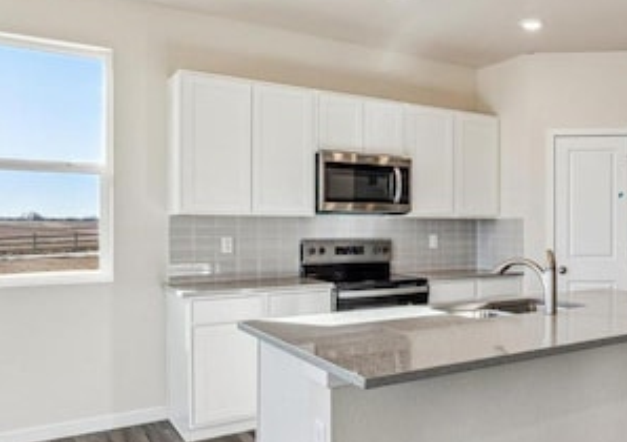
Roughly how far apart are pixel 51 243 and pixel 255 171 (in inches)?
50.2

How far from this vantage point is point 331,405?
1.82 meters

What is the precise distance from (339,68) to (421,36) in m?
0.68

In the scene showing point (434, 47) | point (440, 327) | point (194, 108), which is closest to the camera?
point (440, 327)

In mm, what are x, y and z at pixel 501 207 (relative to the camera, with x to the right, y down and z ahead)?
(1623, -120, 5155)

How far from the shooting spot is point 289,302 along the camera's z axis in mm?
4138

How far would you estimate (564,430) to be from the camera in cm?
224

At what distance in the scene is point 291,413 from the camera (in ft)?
7.11

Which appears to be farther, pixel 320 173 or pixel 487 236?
pixel 487 236

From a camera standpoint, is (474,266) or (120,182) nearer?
(120,182)

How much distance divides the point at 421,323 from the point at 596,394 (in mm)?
777

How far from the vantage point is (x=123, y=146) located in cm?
431

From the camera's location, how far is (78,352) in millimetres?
4185

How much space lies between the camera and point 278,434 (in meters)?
2.28

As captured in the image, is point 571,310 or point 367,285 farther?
point 367,285

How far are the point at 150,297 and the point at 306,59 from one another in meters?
2.04

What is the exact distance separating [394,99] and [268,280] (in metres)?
1.88

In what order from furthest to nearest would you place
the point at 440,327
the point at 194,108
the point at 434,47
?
the point at 434,47 → the point at 194,108 → the point at 440,327

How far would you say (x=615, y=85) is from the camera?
15.3ft

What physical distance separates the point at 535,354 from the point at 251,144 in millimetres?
2840

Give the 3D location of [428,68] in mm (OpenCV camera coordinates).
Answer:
(1007, -1304, 5337)

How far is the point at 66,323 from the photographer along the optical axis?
13.7 ft

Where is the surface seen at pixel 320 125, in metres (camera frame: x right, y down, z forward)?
(0.09, -0.66, 4.50)
